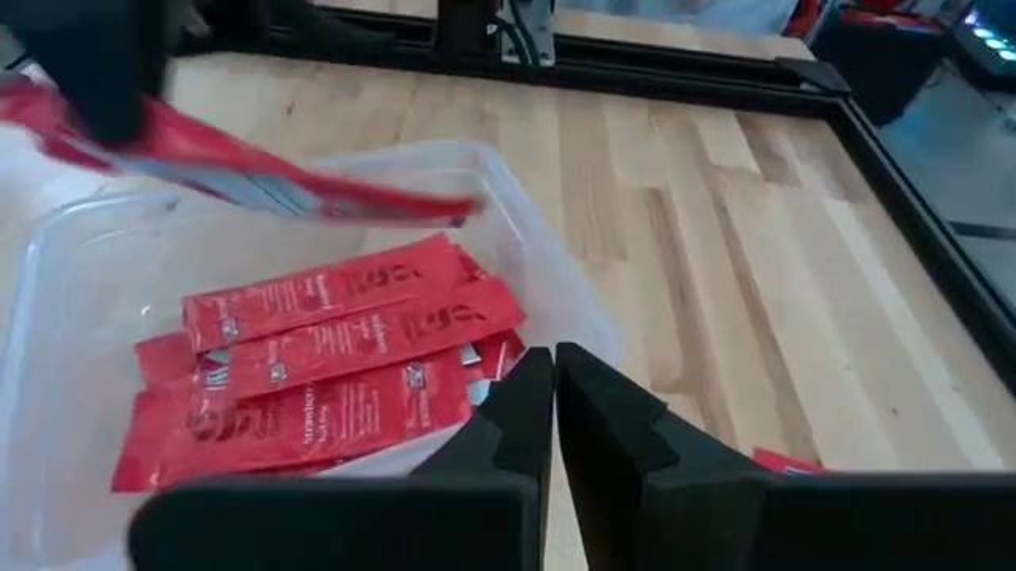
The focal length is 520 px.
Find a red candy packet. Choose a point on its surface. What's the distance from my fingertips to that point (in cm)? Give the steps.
Where the fingertips would meet: at (556, 375), depth ≈ 10.9 cm
Red candy packet: at (248, 311), depth ≈ 27.5 cm
Forward = object depth − fingertip depth = 27.5 − 10.9 = 16.6 cm
Right of the fingertips ≈ -14.9 cm
Down from the fingertips ≈ -0.6 cm
Total distance = √(forward² + right² + down²) = √(16.6² + (-14.9)² + (-0.6)²) = 22.3 cm
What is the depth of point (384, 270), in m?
0.302
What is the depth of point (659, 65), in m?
0.537
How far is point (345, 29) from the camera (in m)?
0.494
